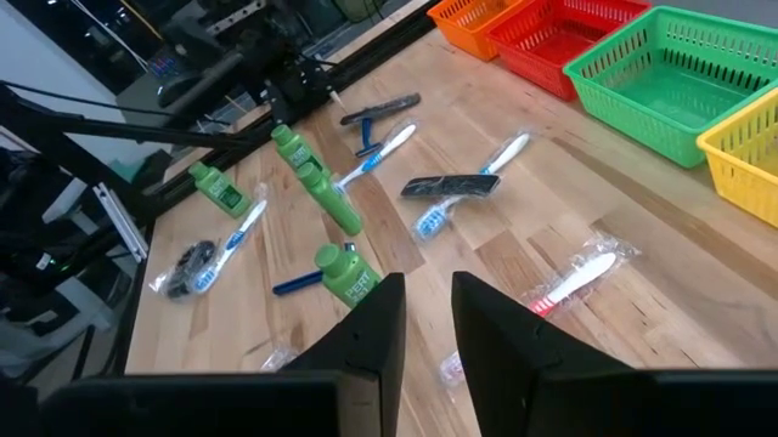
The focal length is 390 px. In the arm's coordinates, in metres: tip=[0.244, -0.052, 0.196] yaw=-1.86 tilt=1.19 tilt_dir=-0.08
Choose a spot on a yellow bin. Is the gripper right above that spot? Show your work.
Yellow bin: pixel (738, 145)
Going straight down, the gripper lands: below the picture
Gap right in the picture ~ 0.175 m
Gap up in the picture ~ 0.171 m
Picture right, in the arm's axes = (cos(yaw), sin(yaw)) = (cos(-1.86), sin(-1.86)) = (-0.285, -0.958)
Picture up, in the arm's axes = (-sin(yaw), cos(yaw)) = (0.958, -0.285)
Move = gap right * picture right + gap up * picture up = 0.175 * (-0.285, -0.958) + 0.171 * (0.958, -0.285) = (0.114, -0.216) m
Goal = tip + move = (0.244, -0.052) + (0.114, -0.216) = (0.358, -0.268) m
Length of the move = sqrt(0.114**2 + (-0.216)**2) = 0.244 m
Lined up (within 0.02 m)? 0.244 >= 0.02, so no
